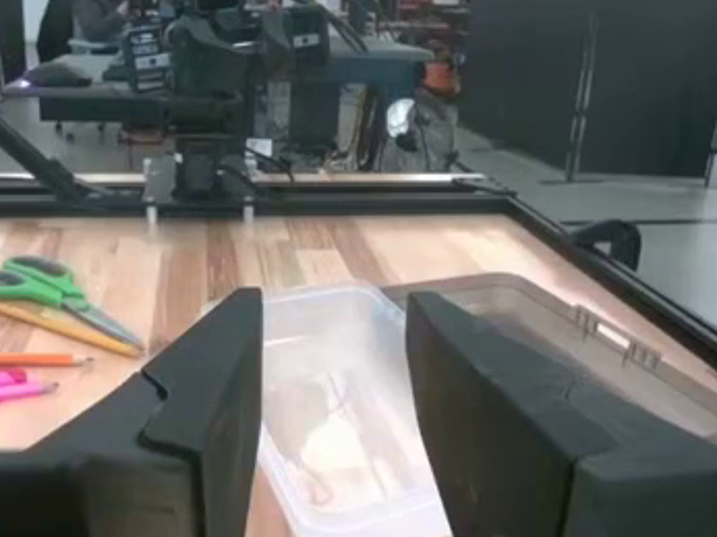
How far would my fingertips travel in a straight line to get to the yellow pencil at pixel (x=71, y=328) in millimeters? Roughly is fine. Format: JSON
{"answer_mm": 432}

